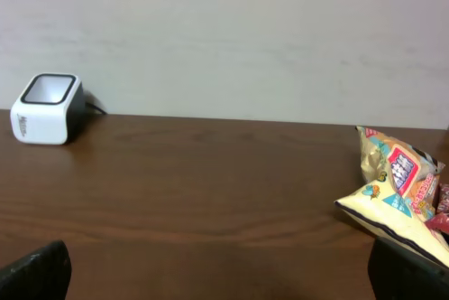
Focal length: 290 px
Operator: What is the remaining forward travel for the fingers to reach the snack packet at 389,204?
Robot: ~195 millimetres
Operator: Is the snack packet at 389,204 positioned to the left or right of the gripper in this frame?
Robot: Right
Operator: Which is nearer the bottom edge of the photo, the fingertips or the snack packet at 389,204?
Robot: The fingertips
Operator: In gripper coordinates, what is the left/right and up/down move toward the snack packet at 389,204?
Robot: Right: 187 millimetres; down: 101 millimetres
